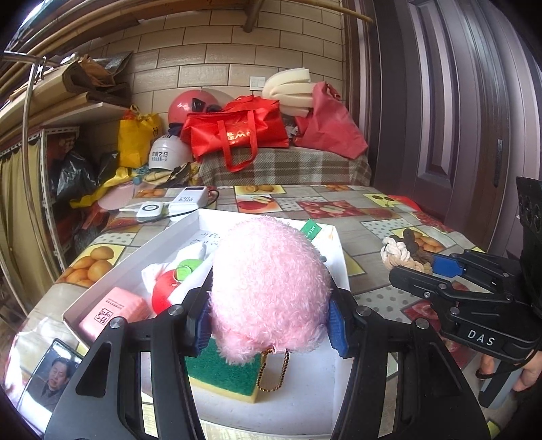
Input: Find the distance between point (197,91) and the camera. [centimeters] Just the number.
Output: 75.7
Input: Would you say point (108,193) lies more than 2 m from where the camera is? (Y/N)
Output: N
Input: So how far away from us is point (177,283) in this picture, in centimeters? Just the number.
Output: 17.3
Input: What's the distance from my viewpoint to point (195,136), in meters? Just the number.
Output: 0.699
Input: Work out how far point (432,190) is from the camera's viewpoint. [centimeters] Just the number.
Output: 69.8
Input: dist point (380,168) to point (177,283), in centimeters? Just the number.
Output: 96.2
